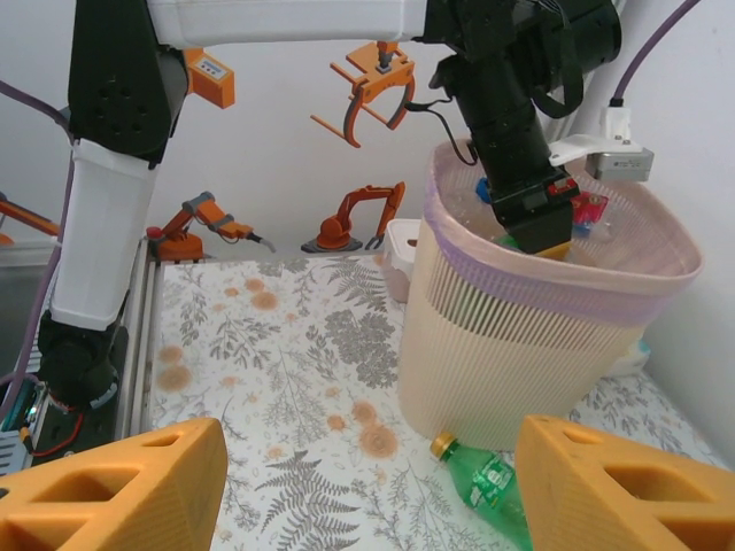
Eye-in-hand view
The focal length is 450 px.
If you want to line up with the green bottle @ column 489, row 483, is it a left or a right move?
Right.
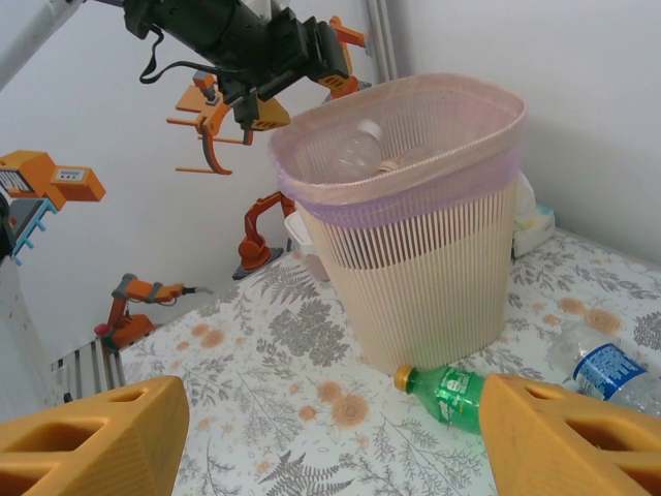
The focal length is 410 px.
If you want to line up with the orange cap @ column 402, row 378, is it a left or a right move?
Right.
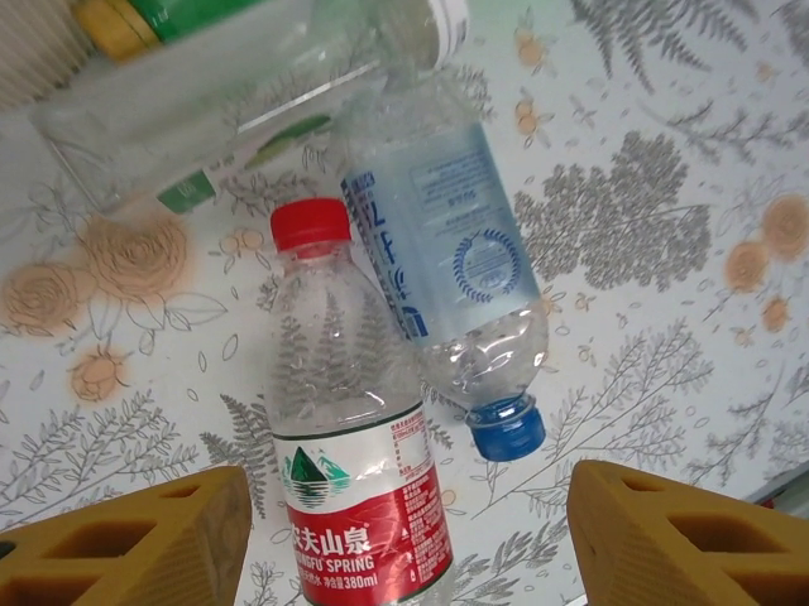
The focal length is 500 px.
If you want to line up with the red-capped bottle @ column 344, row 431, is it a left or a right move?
Left.
